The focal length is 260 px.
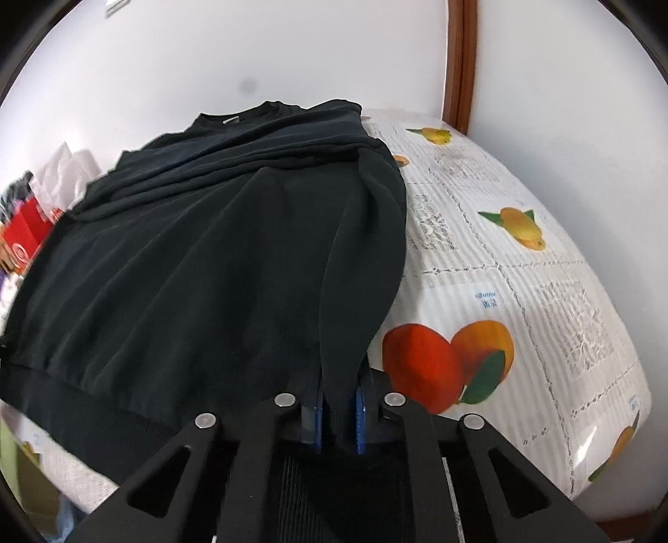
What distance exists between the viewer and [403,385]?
11.5cm

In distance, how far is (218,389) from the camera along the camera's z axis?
0.350 feet

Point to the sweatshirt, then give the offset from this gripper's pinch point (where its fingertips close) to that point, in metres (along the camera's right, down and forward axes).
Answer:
[200, 267], offset (-0.083, -0.046, 0.008)

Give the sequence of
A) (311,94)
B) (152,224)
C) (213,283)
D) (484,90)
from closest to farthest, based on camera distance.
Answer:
(213,283) → (152,224) → (484,90) → (311,94)

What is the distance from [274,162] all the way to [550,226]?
29.2 cm

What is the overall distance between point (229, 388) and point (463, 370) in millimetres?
116

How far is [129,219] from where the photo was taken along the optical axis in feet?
0.660

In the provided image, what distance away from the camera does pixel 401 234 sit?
15.0cm

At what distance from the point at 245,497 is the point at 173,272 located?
13.9 cm

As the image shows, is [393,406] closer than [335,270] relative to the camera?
Yes

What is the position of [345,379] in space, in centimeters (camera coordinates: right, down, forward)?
(0.2, 3.5, 9.3)

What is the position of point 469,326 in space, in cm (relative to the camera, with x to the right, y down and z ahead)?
(7.4, 2.4, 13.5)

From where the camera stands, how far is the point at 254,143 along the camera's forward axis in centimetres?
25.8

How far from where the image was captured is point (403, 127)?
37.5 centimetres

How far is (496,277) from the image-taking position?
0.522 feet

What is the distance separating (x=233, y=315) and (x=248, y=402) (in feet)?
0.150

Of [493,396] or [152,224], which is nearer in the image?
[493,396]

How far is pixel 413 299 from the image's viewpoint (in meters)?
0.148
